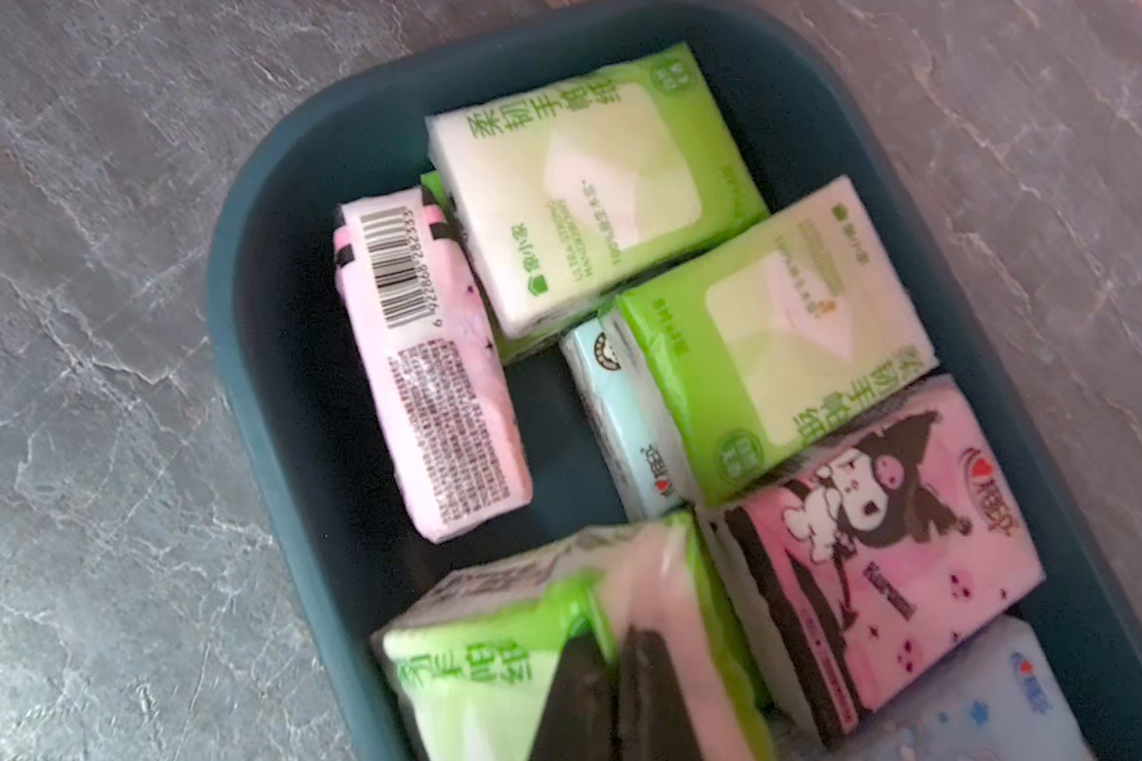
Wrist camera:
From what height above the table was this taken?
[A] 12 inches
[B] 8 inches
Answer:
[B]
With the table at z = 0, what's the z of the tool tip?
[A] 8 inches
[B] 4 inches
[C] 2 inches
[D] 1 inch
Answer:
[B]
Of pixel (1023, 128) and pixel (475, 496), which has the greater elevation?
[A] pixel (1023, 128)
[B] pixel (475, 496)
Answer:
[B]
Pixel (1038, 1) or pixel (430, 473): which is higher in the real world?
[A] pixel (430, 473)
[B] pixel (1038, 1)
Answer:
[A]
